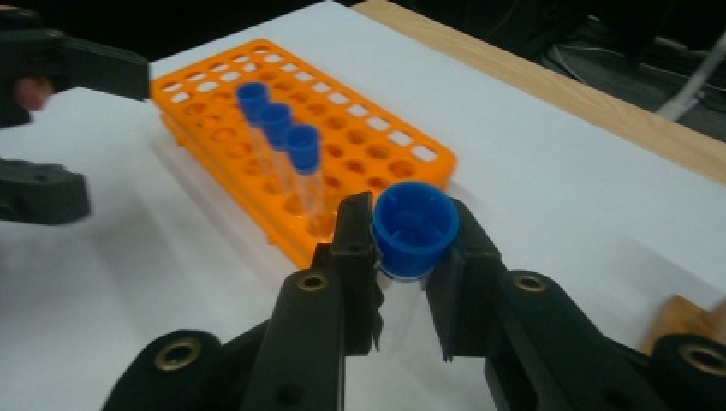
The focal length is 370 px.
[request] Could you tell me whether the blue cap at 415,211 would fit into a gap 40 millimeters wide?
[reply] Yes.
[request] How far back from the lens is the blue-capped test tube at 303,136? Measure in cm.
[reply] About 16.0 centimeters.
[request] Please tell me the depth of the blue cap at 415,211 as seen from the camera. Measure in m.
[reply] About 0.087 meters.
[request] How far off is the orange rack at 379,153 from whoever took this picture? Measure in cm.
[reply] About 26.1 centimeters.
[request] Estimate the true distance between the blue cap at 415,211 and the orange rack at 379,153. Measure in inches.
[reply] About 7.0 inches.
